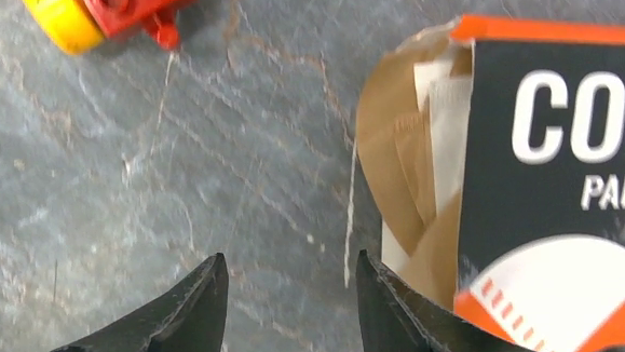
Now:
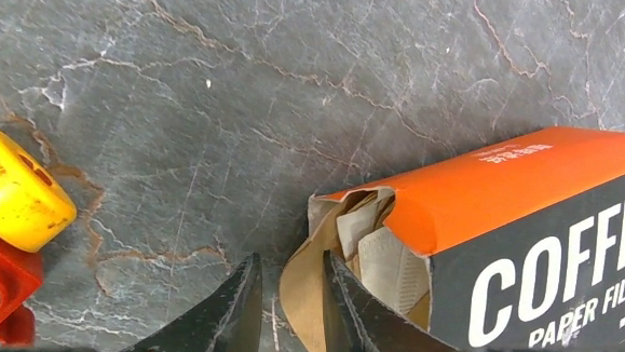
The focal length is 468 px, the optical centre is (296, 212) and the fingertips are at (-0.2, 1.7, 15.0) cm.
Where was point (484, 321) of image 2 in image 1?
[529, 132]
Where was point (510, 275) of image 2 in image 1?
[561, 95]
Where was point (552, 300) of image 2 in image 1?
[613, 149]
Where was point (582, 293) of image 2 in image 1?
out of view
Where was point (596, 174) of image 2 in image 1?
out of view
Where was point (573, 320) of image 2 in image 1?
out of view
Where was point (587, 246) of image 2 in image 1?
out of view
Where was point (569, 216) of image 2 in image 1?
out of view
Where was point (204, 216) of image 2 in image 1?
[316, 30]
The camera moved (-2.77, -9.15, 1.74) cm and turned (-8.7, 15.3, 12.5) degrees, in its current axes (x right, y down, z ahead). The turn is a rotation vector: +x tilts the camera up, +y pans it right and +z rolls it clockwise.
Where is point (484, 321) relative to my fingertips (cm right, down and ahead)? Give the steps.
Match in image 1: (529, 132)
Lens distortion: small
Without the rotation = (529, 132) rotated by (8.7, -15.3, -12.5) degrees = (367, 33)
Parallax in y = 33 - 321 = -288 px
Pixels from centre = 33 - 212 = -179 px
Depth = (focal length * move down - pixels from centre * move ahead) / parallax = (468 * (-9.15) - (-179) * 1.74) / (-288) = (-4282.2 - (-311.46)) / (-288) = -3970.74 / (-288) = 13.8 cm
Right of the camera = (x - centre x) * depth / focal length = (484 - 296) * 13.8 / 468 = 5.5 cm
Down from the camera = (y - centre y) * depth / focal length = (321 - 212) * 13.8 / 468 = 3.2 cm
Offset = (right, down, depth) - fingertips = (5.5, 3.2, 13.8) - (-0.2, 1.7, 15.0) = (5.7, 1.5, -1.2) cm
Is that point where the fingertips would close? no
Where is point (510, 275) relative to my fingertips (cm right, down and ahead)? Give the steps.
Match in image 1: (561, 95)
Lens distortion: small
Without the rotation = (561, 95) rotated by (8.7, -15.3, -12.5) degrees = (389, -8)
Parallax in y = -8 - 275 = -283 px
Pixels from centre = -8 - 212 = -220 px
Depth = (focal length * move down - pixels from centre * move ahead) / parallax = (468 * (-9.15) - (-220) * 1.74) / (-283) = (-4282.2 - (-382.8)) / (-283) = -3899.4 / (-283) = 13.8 cm
Right of the camera = (x - centre x) * depth / focal length = (510 - 296) * 13.8 / 468 = 6.3 cm
Down from the camera = (y - centre y) * depth / focal length = (275 - 212) * 13.8 / 468 = 1.9 cm
Offset = (right, down, depth) - fingertips = (6.3, 1.9, 13.8) - (-0.2, 1.7, 15.0) = (6.5, 0.2, -1.2) cm
Is that point where the fingertips would close? no
